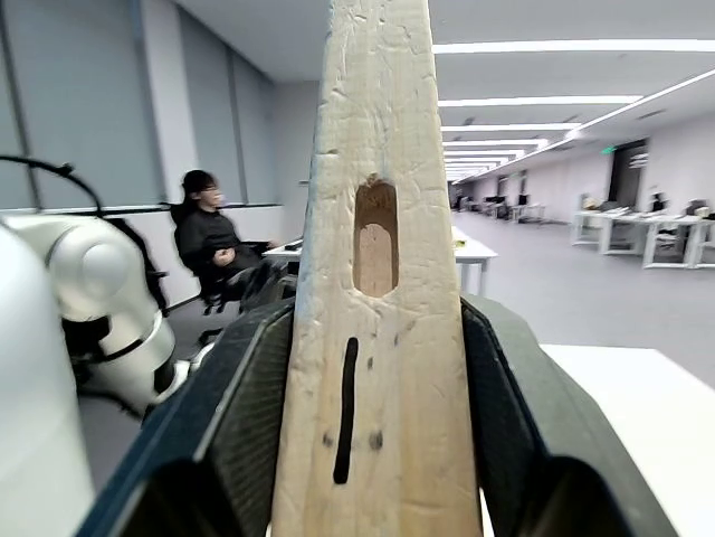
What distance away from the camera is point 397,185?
9.0 centimetres

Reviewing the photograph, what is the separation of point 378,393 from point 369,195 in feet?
0.170

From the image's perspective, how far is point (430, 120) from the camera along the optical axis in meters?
0.096

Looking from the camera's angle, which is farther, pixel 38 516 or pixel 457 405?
pixel 38 516

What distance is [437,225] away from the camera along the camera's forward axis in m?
0.085

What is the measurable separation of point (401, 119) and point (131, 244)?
280mm

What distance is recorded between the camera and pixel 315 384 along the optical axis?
0.238ft

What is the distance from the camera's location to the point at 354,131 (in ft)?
0.317

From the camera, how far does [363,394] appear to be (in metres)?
0.071

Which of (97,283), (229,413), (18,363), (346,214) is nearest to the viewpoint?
(229,413)

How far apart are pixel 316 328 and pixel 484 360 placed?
3.6 centimetres

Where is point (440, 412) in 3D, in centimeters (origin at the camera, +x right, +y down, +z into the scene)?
(1.4, 2.6, 6.9)

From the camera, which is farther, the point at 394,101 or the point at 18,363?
the point at 18,363

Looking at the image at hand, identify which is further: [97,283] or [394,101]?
[97,283]

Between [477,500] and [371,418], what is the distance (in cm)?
2.5

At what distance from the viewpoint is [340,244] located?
3.34 inches

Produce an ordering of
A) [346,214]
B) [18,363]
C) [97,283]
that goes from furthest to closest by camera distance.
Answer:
[97,283] > [18,363] > [346,214]

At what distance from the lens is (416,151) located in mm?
93

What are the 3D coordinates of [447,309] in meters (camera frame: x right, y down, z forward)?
(0.018, 0.005, 0.076)

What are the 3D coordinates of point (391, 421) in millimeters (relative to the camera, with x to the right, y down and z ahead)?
(4, 28, 69)

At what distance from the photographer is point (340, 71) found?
104 millimetres

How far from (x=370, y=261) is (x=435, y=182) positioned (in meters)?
0.027
